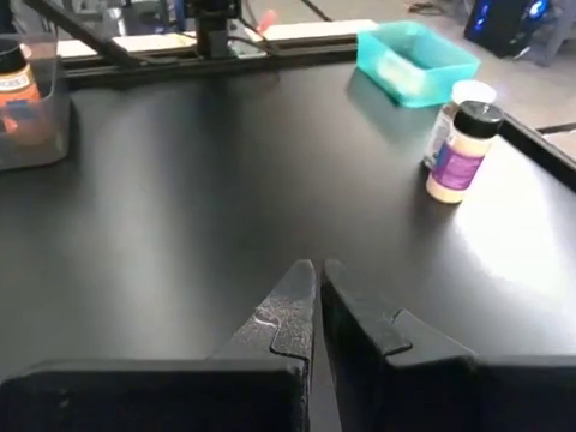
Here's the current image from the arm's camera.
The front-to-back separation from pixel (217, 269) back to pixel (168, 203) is 2.2 inches.
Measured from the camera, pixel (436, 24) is 128.7 inches away.
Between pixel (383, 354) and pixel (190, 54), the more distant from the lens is pixel (190, 54).
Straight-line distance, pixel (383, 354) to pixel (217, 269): 12.6 inches.
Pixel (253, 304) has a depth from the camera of 13.6 inches.
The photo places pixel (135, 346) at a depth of 12.2 inches.
